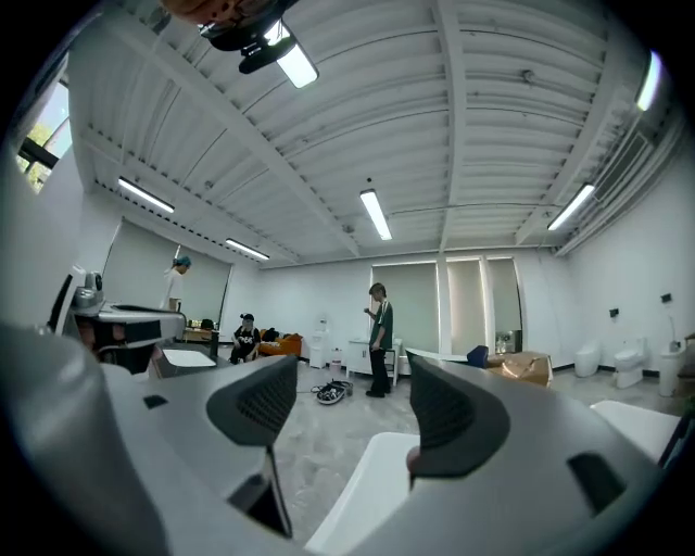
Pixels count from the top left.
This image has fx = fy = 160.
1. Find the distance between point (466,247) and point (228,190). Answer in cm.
around 470.4 cm
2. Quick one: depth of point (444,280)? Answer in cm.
around 344.1 cm
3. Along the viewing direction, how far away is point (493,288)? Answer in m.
around 3.001 m
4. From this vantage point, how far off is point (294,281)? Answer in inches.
around 194.0 in
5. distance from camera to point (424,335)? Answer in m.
around 3.395 m
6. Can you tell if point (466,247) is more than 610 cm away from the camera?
no
